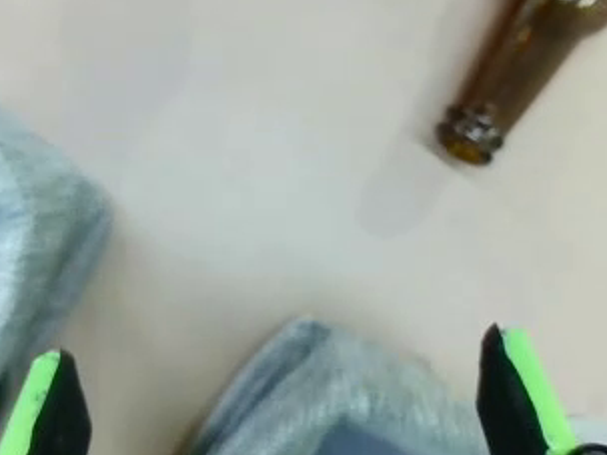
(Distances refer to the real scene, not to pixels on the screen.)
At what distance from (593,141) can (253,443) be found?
0.520ft

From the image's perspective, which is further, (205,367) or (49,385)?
(205,367)

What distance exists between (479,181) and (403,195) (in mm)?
26

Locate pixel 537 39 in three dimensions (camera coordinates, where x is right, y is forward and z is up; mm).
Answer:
(79, 231, 62)

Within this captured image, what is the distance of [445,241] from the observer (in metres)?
0.23

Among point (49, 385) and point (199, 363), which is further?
point (199, 363)

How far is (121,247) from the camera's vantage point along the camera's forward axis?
0.745 ft

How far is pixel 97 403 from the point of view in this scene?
22.2cm

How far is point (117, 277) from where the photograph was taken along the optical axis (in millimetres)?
226

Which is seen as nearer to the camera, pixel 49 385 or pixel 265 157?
pixel 49 385

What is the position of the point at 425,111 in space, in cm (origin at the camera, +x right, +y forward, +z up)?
(4.0, 23.4, 3.8)

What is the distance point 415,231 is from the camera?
23.3cm

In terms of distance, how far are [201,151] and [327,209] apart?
4.4 cm

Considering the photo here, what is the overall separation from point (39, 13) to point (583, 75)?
187 mm

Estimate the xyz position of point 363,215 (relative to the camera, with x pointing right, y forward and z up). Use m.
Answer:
(0.019, 0.232, 0.004)

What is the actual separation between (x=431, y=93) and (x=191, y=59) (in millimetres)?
79

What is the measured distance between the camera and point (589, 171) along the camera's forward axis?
0.23m

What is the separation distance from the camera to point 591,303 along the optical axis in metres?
0.23

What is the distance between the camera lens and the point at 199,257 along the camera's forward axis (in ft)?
0.75

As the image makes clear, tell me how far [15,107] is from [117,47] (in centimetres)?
3.9

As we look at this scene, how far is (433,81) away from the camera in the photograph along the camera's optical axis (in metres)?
0.23
